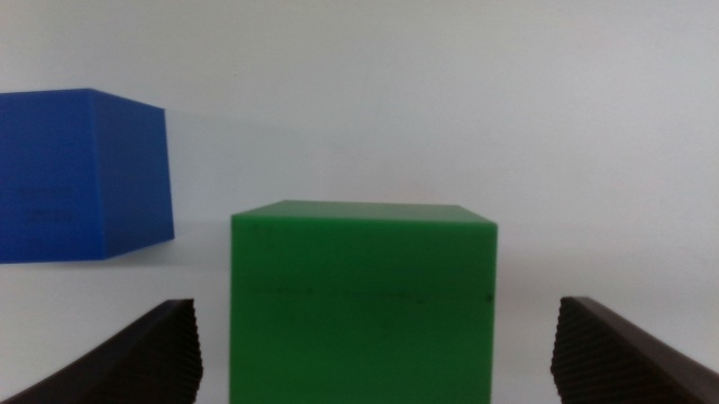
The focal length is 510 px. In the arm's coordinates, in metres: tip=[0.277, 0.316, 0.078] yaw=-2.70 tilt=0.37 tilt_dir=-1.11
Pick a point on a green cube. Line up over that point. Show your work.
Green cube: pixel (363, 276)
Spot straight below the gripper: (383, 341)
Error right in the image ≈ -0.005 m
Error up in the image ≈ 0.017 m
Image right, in the arm's axes = (cos(yaw), sin(yaw)) = (cos(-2.70), sin(-2.70)) = (-0.904, -0.427)
Image up, in the arm's axes = (-sin(yaw), cos(yaw)) = (0.427, -0.904)
Move = error right × image right + error up × image up = -0.005 × (-0.904, -0.427) + 0.017 × (0.427, -0.904) = (0.012, -0.013) m
New position = tip + move = (0.277, 0.316) + (0.012, -0.013) = (0.289, 0.303) m
Length of the move = √(0.012² + (-0.013)²) = 0.018 m
Lined up already (within 0.02 m)? 0.018 < 0.02, so yes
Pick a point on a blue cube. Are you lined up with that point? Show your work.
Blue cube: pixel (85, 203)
Spot straight below the gripper: (383, 341)
Error right in the image ≈ -0.084 m
Error up in the image ≈ 0.033 m
Image right, in the arm's axes = (cos(yaw), sin(yaw)) = (cos(-2.70), sin(-2.70)) = (-0.904, -0.427)
Image up, in the arm's axes = (-sin(yaw), cos(yaw)) = (0.427, -0.904)
Move = error right × image right + error up × image up = -0.084 × (-0.904, -0.427) + 0.033 × (0.427, -0.904) = (0.090, 0.006) m
New position = tip + move = (0.277, 0.316) + (0.090, 0.006) = (0.367, 0.322) m
Length of the move = √(0.090² + 0.006²) = 0.090 m
Lined up (within 0.02 m)? 0.090 ≥ 0.02, so no
